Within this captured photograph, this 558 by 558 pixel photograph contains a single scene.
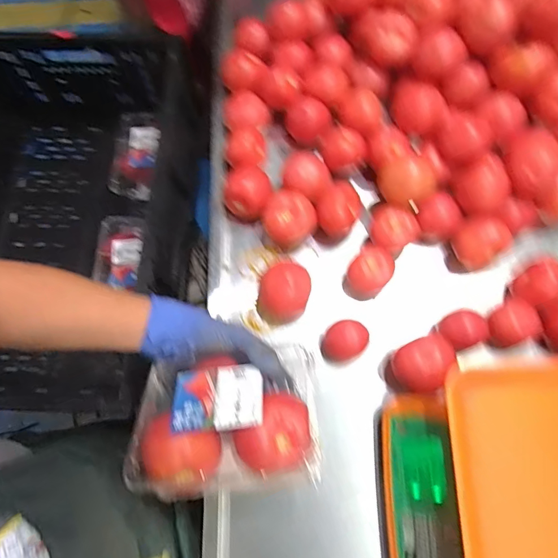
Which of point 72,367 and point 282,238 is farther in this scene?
point 72,367

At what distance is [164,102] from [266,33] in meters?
0.218

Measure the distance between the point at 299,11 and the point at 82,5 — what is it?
155.2 cm

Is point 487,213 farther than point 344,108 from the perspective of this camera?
No

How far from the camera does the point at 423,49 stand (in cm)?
58.7

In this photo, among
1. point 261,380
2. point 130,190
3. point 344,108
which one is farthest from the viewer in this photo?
point 130,190

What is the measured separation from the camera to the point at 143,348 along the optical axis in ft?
1.419

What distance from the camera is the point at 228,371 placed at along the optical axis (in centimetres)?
41.1

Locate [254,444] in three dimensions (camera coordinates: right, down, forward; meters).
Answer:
(-0.020, 0.138, 0.365)

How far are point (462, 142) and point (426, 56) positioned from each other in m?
0.137

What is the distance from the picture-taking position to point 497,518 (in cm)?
43.5

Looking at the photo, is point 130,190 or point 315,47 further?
point 130,190

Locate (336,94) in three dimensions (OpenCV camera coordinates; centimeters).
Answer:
(8.3, -26.8, 61.3)

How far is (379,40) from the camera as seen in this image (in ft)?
1.936

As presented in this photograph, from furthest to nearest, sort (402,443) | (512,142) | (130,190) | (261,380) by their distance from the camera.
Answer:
(130,190) > (512,142) > (402,443) > (261,380)

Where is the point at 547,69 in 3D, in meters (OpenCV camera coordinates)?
(0.347, -0.271, 0.545)

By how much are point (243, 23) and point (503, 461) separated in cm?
69.0

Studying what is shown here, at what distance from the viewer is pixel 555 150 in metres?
0.538

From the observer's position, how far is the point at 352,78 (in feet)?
2.035

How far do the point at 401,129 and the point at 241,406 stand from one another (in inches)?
17.11

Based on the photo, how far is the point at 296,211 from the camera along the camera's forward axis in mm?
558

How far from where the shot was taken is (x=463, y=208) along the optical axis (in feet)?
1.862

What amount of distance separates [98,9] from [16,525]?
2068 mm
